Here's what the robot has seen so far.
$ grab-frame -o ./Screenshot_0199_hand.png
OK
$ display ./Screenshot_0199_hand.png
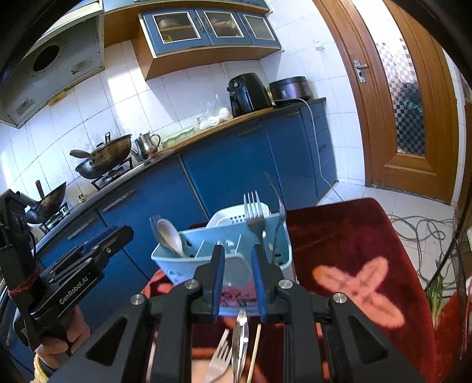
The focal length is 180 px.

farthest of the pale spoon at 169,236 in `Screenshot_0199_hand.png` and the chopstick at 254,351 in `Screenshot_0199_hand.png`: pale spoon
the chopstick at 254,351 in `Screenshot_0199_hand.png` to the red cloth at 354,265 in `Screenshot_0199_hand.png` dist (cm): 21.0
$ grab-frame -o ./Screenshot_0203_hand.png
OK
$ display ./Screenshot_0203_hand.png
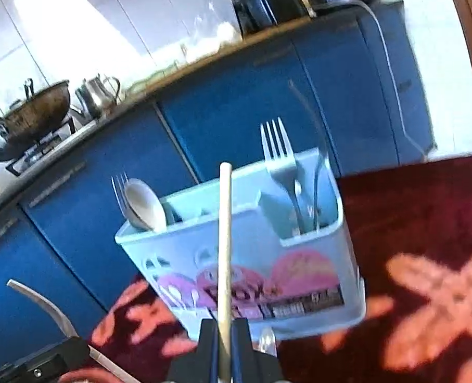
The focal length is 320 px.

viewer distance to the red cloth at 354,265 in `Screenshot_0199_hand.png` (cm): 24.9
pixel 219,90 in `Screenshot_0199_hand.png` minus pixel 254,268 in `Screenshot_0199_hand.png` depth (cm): 109.5
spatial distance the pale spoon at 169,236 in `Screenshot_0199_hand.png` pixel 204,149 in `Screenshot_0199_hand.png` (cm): 52.7
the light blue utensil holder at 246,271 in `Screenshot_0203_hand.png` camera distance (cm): 24.0
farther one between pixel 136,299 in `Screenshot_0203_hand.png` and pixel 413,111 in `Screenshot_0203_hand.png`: pixel 413,111 in `Screenshot_0203_hand.png`
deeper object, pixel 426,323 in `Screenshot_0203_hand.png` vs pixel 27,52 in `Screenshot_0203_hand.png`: pixel 27,52 in `Screenshot_0203_hand.png`
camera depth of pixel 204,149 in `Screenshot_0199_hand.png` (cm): 71.9
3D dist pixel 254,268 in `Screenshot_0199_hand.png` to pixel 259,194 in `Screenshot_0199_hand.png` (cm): 85.5
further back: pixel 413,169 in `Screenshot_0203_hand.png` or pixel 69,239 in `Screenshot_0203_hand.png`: pixel 69,239 in `Screenshot_0203_hand.png`
